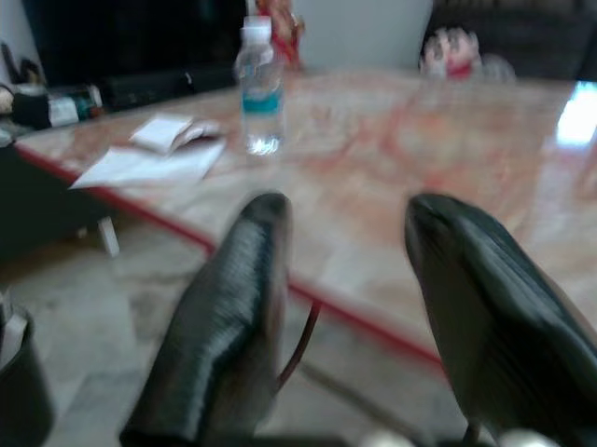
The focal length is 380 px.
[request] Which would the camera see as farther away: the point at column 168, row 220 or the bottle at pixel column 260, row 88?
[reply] My answer is the bottle at pixel column 260, row 88.
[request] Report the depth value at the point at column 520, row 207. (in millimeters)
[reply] It's 302 millimeters away.
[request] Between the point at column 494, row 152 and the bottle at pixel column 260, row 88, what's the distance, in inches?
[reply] ~11 inches
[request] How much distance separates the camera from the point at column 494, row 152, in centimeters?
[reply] Its depth is about 42 centimeters.
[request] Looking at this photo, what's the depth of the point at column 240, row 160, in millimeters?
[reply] 403 millimeters or so.
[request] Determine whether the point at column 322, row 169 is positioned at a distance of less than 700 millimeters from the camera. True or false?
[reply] True.
